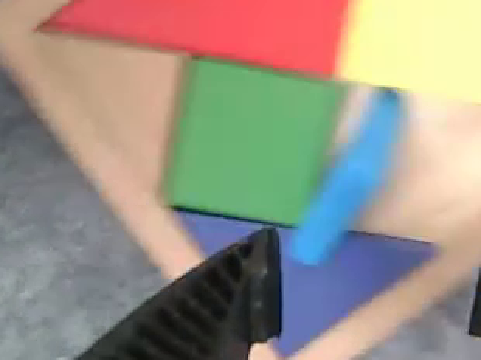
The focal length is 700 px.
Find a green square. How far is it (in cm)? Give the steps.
Location: (255, 128)
Endpoints: (176, 129), (325, 158)
Apparent size = sqrt((325 - 176)^2 + (158 - 129)^2) = 152 px
Actual size ≈ 3.6 cm
Depth = focal length * actual size / apparent size = 700 * 3.6 / 152 = 16.6 cm
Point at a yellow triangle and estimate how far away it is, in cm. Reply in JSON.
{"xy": [452, 14], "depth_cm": 16.8}
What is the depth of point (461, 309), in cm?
18.9
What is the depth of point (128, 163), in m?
0.17
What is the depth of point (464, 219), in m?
0.18
